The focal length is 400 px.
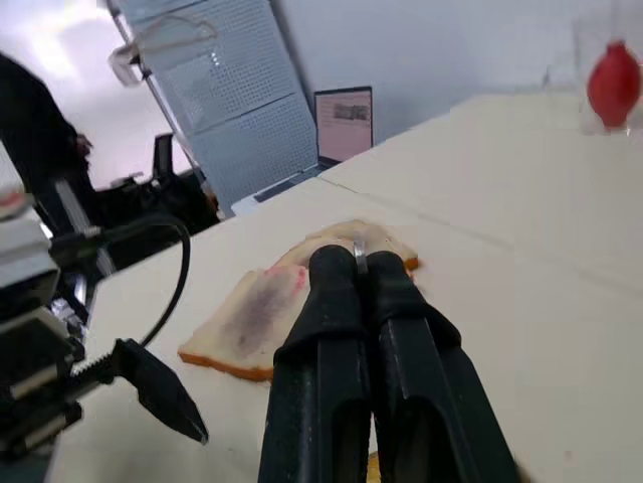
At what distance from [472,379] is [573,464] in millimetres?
170

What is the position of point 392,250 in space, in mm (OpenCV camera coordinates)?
(70, 9, 371)

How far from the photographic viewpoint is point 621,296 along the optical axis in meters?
0.256

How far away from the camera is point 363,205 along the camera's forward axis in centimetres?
52.9

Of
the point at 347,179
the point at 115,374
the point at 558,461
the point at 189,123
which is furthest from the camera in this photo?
the point at 189,123

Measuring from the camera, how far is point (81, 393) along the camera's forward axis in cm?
21.2

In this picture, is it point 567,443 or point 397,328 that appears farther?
point 567,443

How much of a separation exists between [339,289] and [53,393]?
19.8 centimetres

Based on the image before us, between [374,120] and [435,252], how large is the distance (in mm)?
969

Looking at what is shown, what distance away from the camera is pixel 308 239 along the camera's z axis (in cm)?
42.4

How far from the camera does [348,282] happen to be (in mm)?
83

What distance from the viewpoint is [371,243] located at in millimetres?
397

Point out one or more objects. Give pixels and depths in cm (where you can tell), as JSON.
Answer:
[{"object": "light perforated partition", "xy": [236, 112]}, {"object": "monitor", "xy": [345, 122], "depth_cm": 109.2}]

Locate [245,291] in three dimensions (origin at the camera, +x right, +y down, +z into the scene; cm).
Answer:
(-6.9, 4.9, 37.7)

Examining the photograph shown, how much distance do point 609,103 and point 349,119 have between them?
69.8 cm

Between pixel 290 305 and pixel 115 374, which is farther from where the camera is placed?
pixel 290 305

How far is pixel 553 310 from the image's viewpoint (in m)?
0.264

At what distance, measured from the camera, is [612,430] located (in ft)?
0.617
